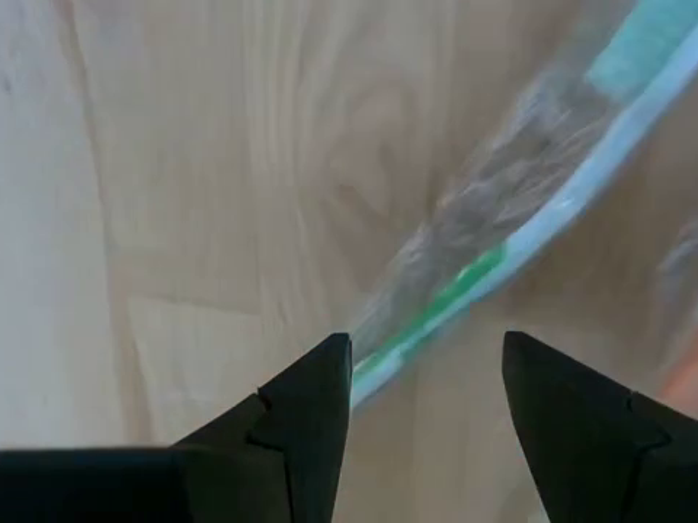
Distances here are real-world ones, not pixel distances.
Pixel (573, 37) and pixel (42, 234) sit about 157 mm from each other.
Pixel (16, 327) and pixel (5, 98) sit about 81 mm from each other.
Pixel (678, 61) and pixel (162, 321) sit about 150 mm from each other.
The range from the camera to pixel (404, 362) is 131 mm.
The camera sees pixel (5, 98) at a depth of 136 mm.
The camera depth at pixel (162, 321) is 152 mm.
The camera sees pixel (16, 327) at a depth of 173 mm.
